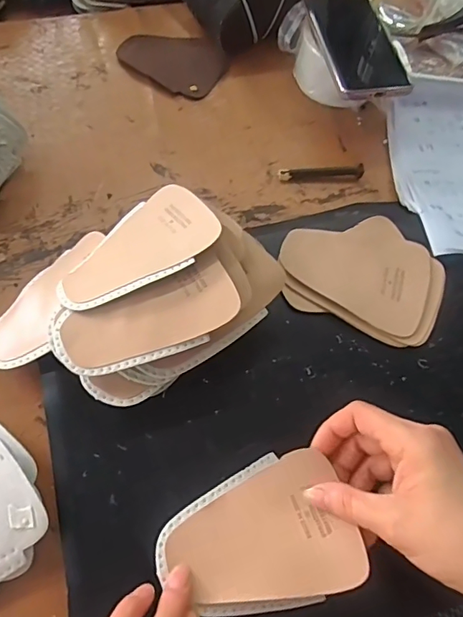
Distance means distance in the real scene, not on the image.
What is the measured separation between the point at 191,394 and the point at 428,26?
56.1 centimetres

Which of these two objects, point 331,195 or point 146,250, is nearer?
point 146,250

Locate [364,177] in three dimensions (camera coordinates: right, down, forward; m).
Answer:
(0.138, -0.137, 0.501)

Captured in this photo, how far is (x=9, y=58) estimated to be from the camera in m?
0.533

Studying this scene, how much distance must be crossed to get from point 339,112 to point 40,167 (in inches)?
13.09

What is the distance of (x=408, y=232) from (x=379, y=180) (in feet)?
0.264

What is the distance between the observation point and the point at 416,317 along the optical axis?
0.406 metres

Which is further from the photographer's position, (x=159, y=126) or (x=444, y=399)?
(x=159, y=126)

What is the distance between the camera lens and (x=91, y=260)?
0.378 m

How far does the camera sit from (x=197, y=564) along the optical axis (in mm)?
327

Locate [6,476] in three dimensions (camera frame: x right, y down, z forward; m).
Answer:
(-0.151, 0.113, 0.324)

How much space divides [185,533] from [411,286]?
26.4cm

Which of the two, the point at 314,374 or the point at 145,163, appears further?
the point at 145,163

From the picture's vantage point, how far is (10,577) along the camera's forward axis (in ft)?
1.048

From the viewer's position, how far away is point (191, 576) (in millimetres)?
322

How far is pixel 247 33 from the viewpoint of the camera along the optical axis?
547 mm

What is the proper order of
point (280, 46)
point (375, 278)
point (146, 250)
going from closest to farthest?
point (146, 250) < point (375, 278) < point (280, 46)

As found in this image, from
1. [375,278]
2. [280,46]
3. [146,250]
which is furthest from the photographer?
[280,46]

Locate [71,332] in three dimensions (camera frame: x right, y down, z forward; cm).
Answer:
(-11.5, 1.7, 34.3)

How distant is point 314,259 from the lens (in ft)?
1.372

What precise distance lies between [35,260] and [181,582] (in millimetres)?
287

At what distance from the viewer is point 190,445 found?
35.7 centimetres

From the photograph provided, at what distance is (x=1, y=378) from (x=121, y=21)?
0.461 meters
